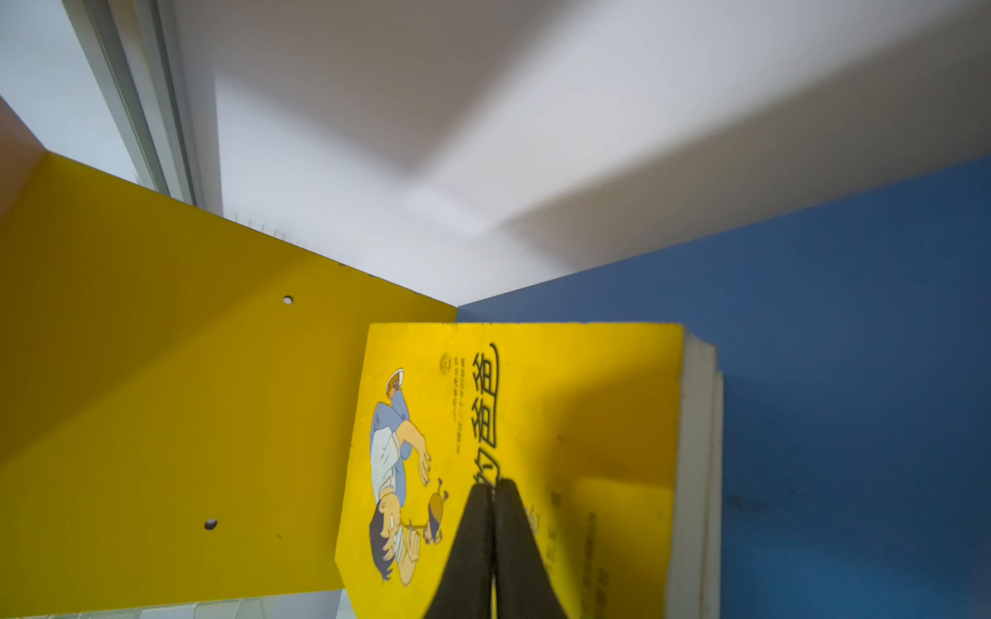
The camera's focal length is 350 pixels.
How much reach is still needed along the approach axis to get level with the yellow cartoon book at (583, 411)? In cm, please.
Depth-wise, along the approach, the yellow cartoon book at (583, 411) lies in front of the fingers by 0.9 centimetres.

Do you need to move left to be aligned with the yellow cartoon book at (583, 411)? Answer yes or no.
no

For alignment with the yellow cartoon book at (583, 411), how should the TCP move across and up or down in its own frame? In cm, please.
The in-plane displacement from the gripper axis to the yellow cartoon book at (583, 411) amounts to 2.6 centimetres to the right and 2.0 centimetres up.

